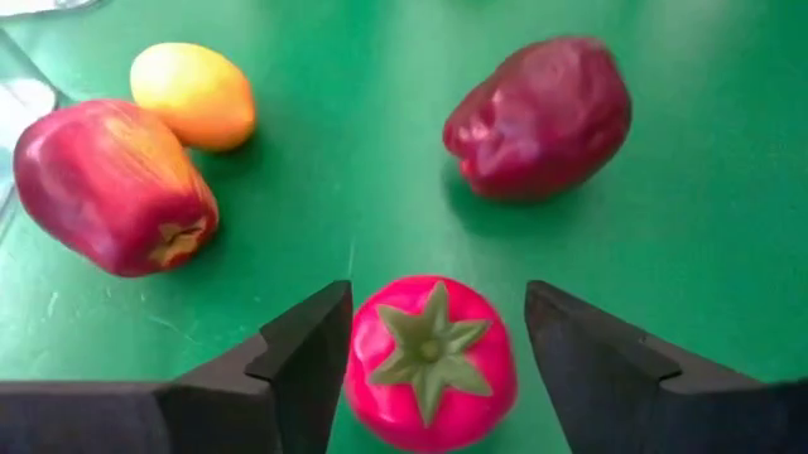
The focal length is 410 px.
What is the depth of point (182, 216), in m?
0.19
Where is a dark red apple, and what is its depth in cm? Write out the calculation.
Location: (116, 194)
Edges: (60, 240), (169, 131)
Apparent span = sqrt((169 - 60)^2 + (240 - 131)^2) = 154 px
True span: about 6.9 cm
Distance = focal length * true span / apparent span = 410 * 6.9 / 154 = 18.4 cm
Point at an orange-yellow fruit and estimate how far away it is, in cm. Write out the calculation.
Location: (190, 83)
Edges: (145, 49), (247, 137)
Apparent span = sqrt((247 - 145)^2 + (137 - 49)^2) = 135 px
True span: about 7.4 cm
Distance = focal length * true span / apparent span = 410 * 7.4 / 135 = 22.5 cm
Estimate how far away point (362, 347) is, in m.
0.14
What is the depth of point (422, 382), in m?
0.14
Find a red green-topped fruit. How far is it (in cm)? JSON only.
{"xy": [431, 376], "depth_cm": 13.7}
